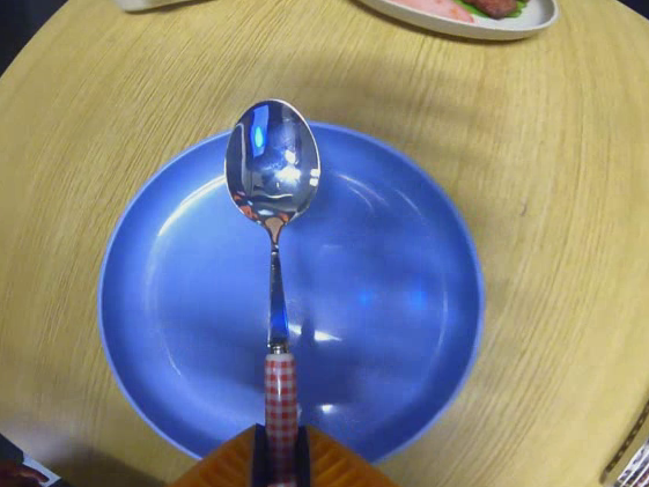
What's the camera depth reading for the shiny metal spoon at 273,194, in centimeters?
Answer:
About 14.6 cm.
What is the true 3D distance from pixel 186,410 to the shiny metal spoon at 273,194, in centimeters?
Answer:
About 14.7 cm.
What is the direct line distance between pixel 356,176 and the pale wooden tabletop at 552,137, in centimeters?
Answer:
About 15.0 cm.
